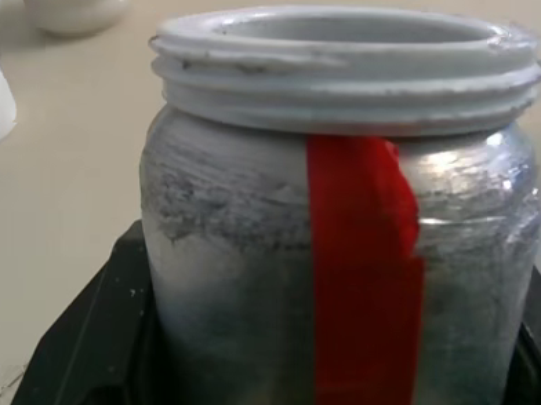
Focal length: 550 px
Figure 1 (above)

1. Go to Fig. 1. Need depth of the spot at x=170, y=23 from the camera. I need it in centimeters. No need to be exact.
6 cm
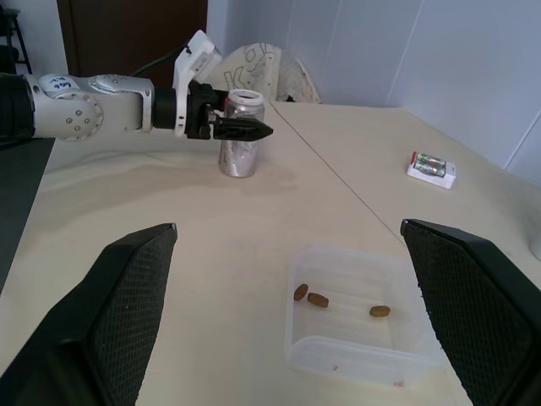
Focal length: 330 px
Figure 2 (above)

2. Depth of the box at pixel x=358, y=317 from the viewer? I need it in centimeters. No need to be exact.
30 cm
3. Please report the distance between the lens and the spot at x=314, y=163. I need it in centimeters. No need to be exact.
54 cm
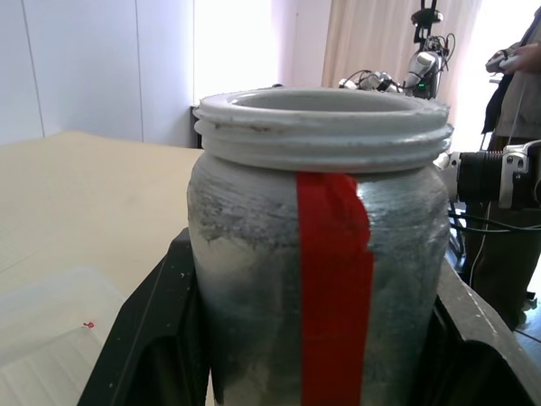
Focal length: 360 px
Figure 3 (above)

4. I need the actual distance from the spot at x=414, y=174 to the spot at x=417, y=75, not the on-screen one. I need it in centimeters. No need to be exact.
75 cm
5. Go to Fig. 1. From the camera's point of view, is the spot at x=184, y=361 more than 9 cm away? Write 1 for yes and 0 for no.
0
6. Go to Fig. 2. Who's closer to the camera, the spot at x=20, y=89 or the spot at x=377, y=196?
the spot at x=20, y=89
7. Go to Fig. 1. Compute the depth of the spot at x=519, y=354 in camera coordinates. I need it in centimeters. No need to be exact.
6 cm
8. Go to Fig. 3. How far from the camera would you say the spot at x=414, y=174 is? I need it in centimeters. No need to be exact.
6 cm
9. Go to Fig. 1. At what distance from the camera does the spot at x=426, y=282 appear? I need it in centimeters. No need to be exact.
5 cm
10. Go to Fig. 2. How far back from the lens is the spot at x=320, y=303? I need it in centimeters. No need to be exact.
30 cm
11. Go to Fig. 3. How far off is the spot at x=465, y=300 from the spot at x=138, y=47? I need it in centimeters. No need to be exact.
106 cm
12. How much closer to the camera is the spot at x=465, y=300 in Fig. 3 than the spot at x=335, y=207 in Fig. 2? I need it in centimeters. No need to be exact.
38 cm
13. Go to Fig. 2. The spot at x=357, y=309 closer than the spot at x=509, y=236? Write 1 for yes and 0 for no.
1
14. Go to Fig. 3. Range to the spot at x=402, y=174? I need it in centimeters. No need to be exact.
6 cm
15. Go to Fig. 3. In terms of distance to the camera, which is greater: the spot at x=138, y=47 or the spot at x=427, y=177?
the spot at x=138, y=47
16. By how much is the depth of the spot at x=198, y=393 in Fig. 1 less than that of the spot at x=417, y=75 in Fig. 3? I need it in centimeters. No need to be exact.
65 cm
